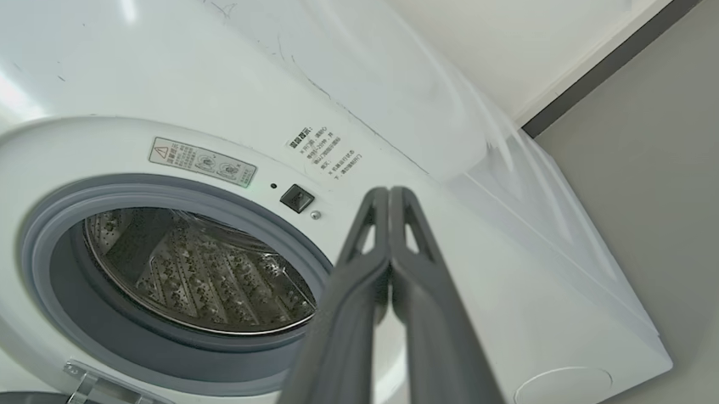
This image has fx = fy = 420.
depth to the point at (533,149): 80.4 centimeters
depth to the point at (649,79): 75.8 centimeters
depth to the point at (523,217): 42.7 centimeters
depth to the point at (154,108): 30.0 centimeters
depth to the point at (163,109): 30.1 centimeters
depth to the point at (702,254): 52.1 centimeters
